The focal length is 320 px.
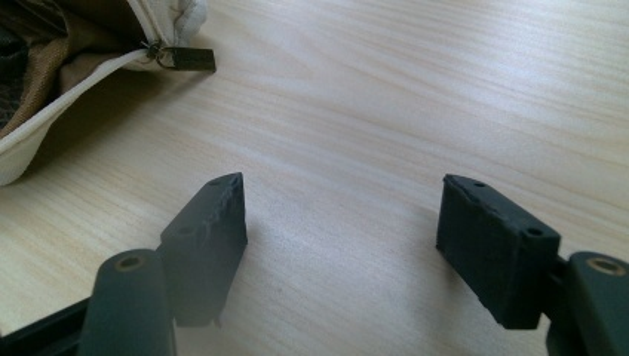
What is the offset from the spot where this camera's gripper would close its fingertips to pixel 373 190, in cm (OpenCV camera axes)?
(1.4, -0.2, 1.1)

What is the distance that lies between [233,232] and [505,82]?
145 millimetres

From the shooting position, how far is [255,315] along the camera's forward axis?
0.331ft

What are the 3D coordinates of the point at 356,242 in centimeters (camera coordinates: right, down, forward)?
(1.5, 2.3, 11.3)

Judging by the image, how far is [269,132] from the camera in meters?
0.137

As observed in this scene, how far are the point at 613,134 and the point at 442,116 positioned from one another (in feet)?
0.237

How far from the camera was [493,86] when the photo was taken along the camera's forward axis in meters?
0.151

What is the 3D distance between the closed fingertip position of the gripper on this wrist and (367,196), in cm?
1.5

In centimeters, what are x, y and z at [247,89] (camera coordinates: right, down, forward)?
(-3.1, -4.1, 15.0)

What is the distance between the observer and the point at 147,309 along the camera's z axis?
0.158ft

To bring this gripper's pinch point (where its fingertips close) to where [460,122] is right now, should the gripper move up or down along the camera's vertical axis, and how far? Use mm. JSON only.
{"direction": "up", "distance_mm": 31}

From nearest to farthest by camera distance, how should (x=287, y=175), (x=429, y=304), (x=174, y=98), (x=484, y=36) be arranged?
(x=429, y=304) → (x=287, y=175) → (x=174, y=98) → (x=484, y=36)

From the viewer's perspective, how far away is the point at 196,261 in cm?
6.3

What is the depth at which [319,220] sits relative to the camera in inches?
4.62

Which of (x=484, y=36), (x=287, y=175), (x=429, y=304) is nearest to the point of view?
(x=429, y=304)

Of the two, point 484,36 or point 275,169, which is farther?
point 484,36

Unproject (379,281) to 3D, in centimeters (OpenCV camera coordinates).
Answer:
(2.2, 3.4, 10.6)

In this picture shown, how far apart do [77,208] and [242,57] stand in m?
0.098

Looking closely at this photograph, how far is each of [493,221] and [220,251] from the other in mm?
62

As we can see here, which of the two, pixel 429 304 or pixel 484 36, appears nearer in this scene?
pixel 429 304

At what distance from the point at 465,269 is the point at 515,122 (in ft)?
0.296

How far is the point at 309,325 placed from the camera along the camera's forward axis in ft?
0.326

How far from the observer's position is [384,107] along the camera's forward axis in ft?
0.475

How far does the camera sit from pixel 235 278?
10.7 cm

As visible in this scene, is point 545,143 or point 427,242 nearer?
point 427,242

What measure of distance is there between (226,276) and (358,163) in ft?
0.231

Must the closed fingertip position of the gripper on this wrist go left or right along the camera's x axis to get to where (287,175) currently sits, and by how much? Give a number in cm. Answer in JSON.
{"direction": "left", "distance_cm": 1.9}
